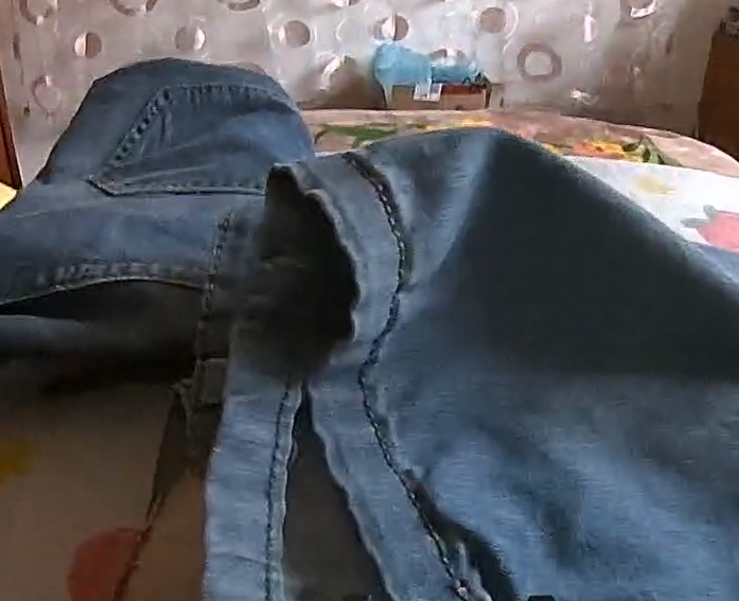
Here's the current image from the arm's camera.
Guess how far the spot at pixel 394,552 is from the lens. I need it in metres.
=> 0.123 m
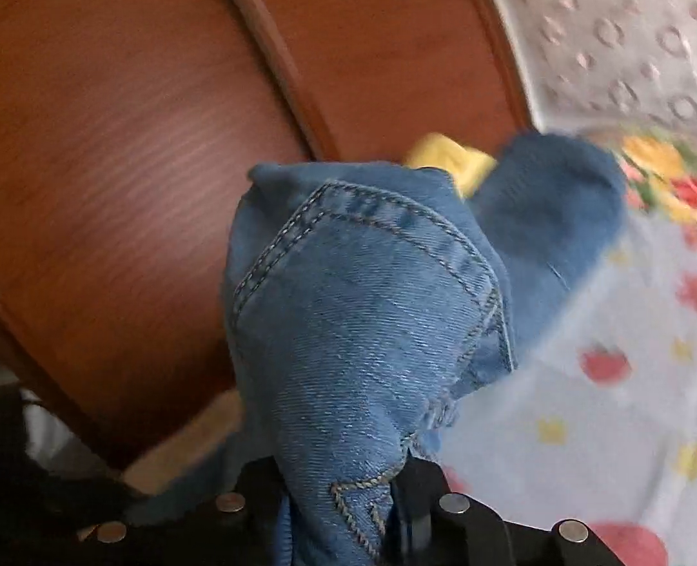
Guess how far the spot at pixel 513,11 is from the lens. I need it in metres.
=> 1.567 m
